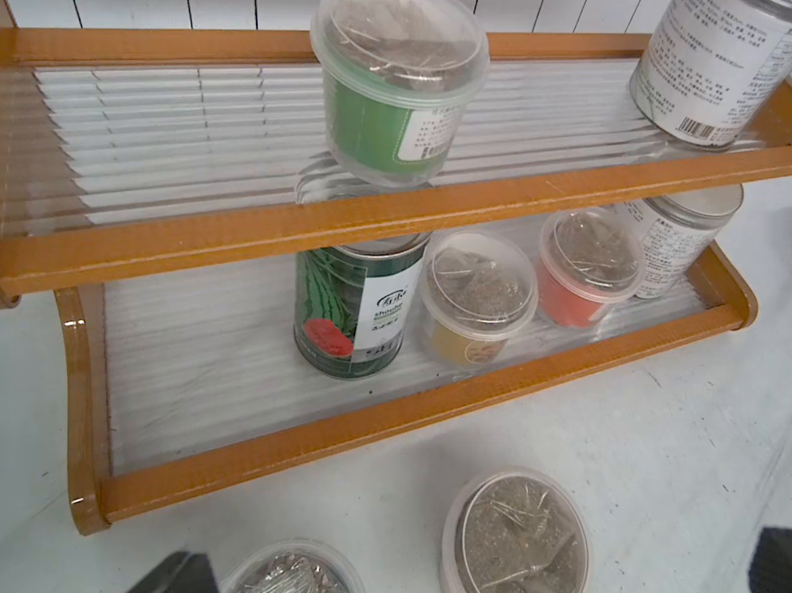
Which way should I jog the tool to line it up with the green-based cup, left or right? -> left
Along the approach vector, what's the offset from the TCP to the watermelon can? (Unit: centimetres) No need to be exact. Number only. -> 18
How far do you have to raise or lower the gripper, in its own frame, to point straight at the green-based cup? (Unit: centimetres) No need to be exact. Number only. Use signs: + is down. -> -6
